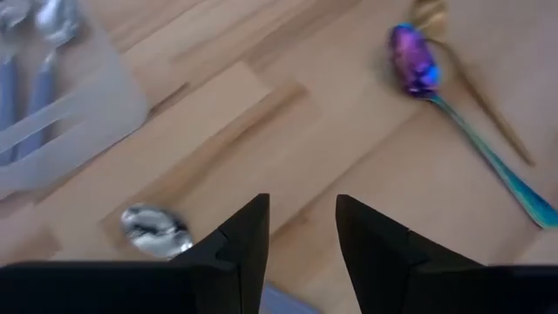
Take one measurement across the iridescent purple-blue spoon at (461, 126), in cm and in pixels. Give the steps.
True size ≈ 19.7 cm
Edges: (391, 33), (534, 221)
Size in pixels = √((534 - 391)² + (221 - 33)²) = 236 px
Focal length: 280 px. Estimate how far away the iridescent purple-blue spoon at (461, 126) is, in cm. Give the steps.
Distance from the camera = focal length × true size / size in pixels = 280 × 19.7 / 236 = 23.4 cm
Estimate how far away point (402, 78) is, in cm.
23.8
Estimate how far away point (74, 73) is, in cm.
23.8
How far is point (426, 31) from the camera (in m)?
0.253
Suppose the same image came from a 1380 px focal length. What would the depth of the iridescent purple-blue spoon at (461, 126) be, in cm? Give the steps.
Distance from the camera = focal length × true size / size in pixels = 1380 × 19.7 / 236 = 115.2 cm
